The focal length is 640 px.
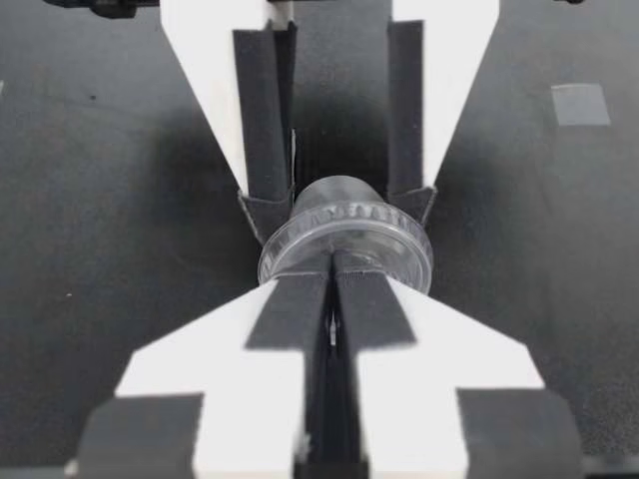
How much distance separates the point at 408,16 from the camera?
131 mm

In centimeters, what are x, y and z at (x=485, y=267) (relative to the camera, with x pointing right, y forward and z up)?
(4.6, 20.1, -1.0)

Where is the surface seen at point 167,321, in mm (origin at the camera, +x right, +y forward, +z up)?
(-52, 192, -26)

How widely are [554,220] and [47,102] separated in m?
0.179

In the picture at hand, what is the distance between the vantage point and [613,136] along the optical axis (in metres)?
0.223

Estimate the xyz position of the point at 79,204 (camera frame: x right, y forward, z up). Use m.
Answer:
(-0.085, 0.208, 0.010)

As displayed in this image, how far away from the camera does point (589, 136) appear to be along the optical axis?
22.2 cm

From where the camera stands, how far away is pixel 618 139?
222 mm

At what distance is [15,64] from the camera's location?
9.11 inches

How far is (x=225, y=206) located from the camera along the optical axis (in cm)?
20.8

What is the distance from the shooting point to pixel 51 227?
205mm

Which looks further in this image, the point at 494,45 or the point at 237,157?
the point at 494,45

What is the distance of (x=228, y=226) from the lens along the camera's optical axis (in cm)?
20.5

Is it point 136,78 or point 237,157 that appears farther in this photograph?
point 136,78

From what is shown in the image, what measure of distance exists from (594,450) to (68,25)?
231 millimetres

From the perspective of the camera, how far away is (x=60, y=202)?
20.9 centimetres

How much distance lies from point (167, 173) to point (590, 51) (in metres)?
0.161

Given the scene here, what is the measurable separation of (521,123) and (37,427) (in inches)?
7.16

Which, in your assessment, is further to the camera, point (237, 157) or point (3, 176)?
point (3, 176)

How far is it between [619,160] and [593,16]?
64 mm

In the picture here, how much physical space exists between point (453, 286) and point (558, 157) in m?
0.062
